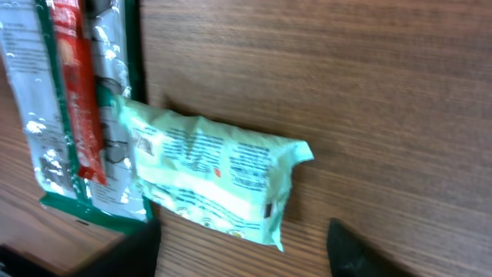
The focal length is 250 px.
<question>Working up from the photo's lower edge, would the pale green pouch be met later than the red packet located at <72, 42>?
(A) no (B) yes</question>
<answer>A</answer>
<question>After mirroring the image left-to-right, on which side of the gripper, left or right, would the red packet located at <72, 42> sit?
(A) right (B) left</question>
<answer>A</answer>
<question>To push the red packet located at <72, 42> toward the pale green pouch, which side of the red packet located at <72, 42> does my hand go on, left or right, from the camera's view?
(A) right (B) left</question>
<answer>B</answer>
